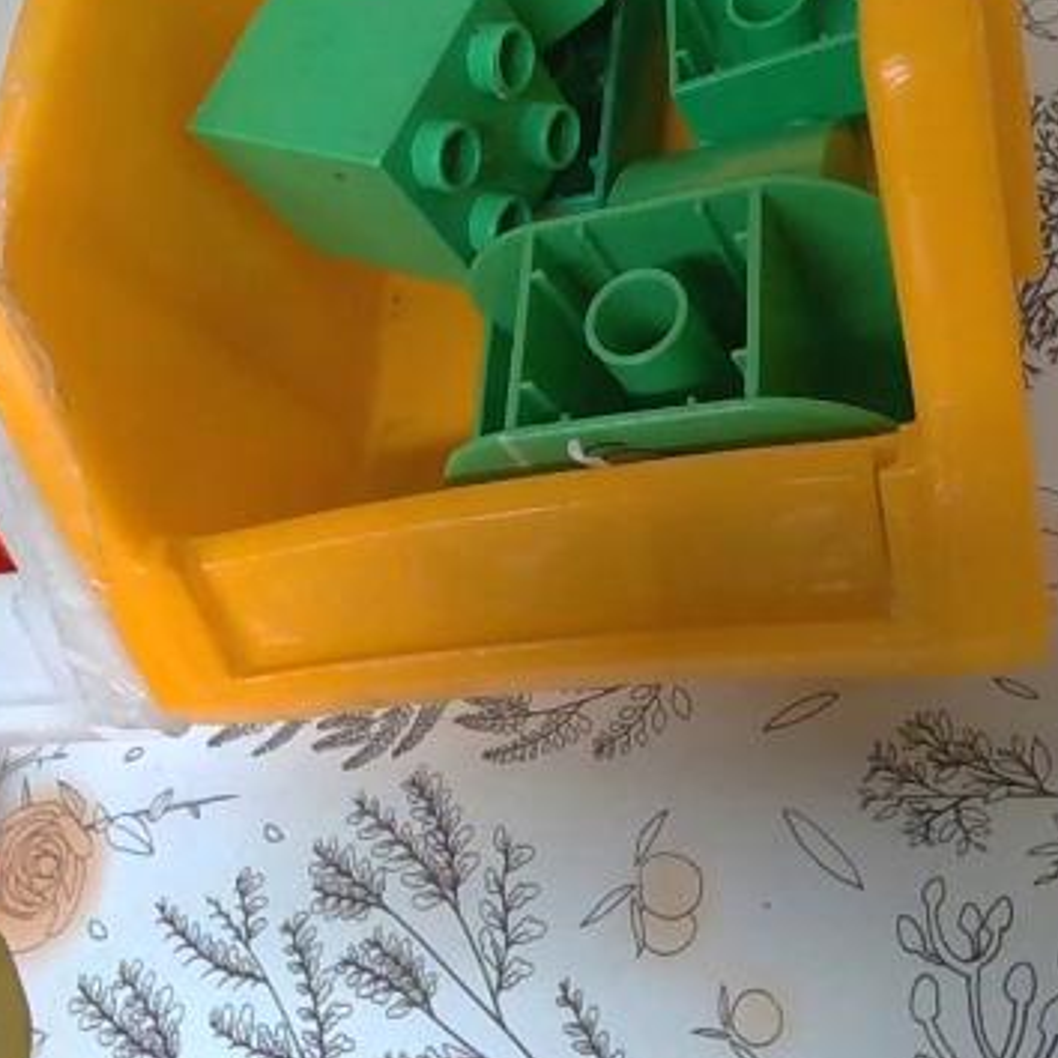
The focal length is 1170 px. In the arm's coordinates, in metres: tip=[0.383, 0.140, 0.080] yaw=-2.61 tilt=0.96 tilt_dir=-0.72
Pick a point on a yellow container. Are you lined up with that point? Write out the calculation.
Yellow container: at (231, 404)
Spot straight below the gripper: (814, 1015)
Offset right in the picture ≈ -0.067 m
Offset up in the picture ≈ 0.085 m
Picture right, in the arm's axes = (cos(yaw), sin(yaw)) = (cos(-2.61), sin(-2.61)) = (-0.862, -0.507)
Picture up, in the arm's axes = (-sin(yaw), cos(yaw)) = (0.507, -0.862)
Move = offset right · picture right + offset up · picture up = -0.067 · (-0.862, -0.507) + 0.085 · (0.507, -0.862) = (0.101, -0.039) m
New position = tip + move = (0.383, 0.140) + (0.101, -0.039) = (0.484, 0.101) m
Distance to move = √(0.101² + (-0.039)²) = 0.108 m
Lined up (within 0.02 m)? 0.108 ≥ 0.02, so no
